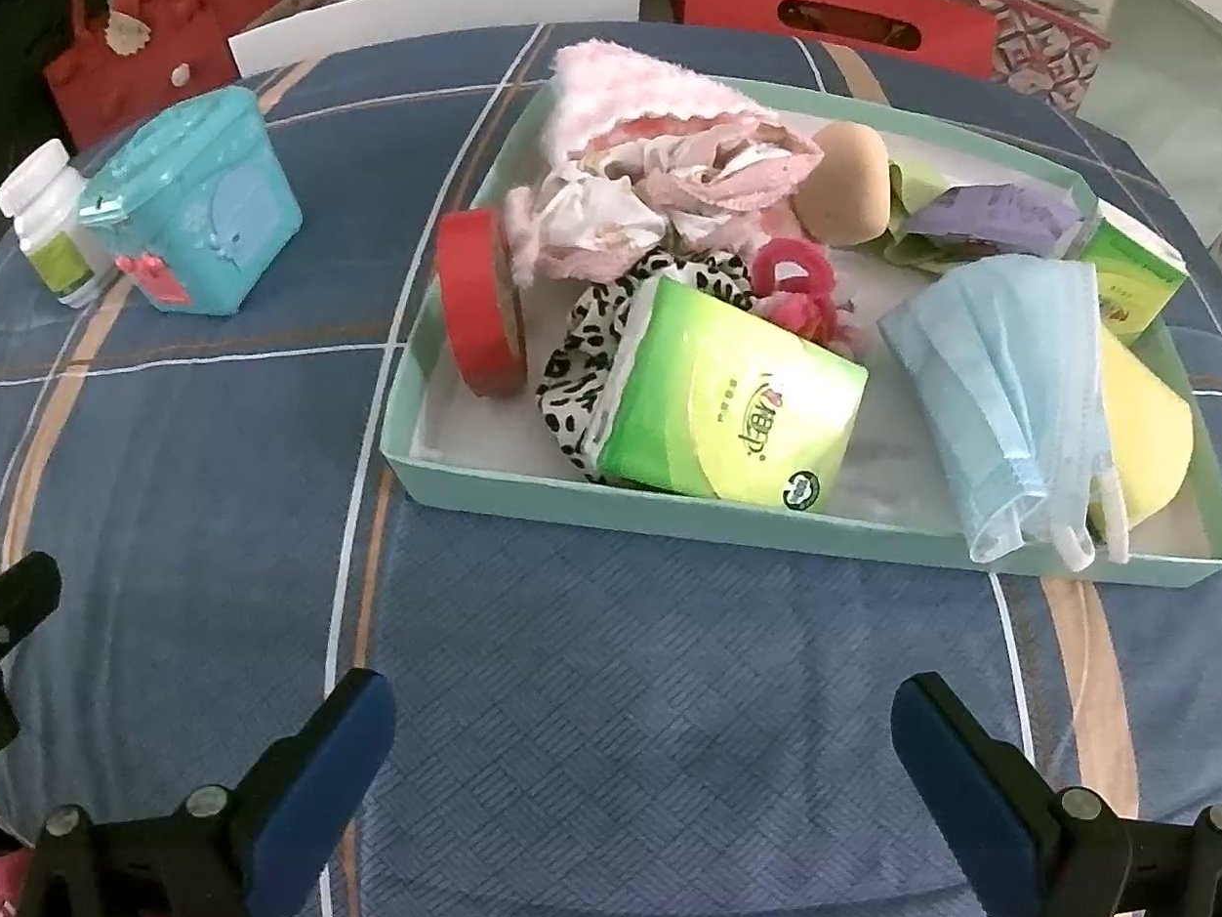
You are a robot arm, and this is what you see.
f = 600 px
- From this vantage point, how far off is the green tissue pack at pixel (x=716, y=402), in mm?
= 136
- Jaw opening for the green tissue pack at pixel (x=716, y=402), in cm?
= 4.5
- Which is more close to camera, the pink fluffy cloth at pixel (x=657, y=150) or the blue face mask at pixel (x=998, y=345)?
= blue face mask
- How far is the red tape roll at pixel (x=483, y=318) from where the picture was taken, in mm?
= 150
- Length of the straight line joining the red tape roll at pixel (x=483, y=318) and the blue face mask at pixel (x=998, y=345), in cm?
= 14.3
